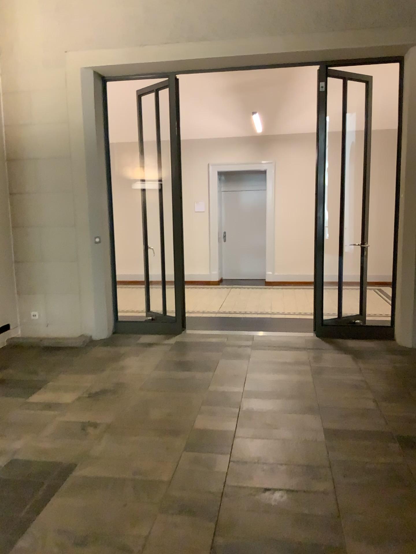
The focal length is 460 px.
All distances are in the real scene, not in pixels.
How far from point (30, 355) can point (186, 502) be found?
3.06m

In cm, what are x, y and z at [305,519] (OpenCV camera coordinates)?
(48, 122, 227)

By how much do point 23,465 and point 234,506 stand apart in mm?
1335

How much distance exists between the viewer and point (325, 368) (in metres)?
4.34

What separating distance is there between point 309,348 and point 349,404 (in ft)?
4.66

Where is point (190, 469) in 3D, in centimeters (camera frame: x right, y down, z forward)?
(-10, 117, 272)

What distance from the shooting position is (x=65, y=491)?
256 centimetres

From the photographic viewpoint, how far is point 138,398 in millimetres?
3762

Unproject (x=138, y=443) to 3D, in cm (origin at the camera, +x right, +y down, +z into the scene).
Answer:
(-45, 114, 304)

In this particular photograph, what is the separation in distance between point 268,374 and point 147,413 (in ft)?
4.12

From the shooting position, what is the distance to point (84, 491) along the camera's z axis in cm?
255

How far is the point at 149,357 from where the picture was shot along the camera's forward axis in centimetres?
478

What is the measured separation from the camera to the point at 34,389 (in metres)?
4.00

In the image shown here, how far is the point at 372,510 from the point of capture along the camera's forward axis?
7.59 feet

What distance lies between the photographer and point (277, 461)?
278 cm

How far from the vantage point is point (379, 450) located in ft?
9.42

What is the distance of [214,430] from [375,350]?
7.69ft
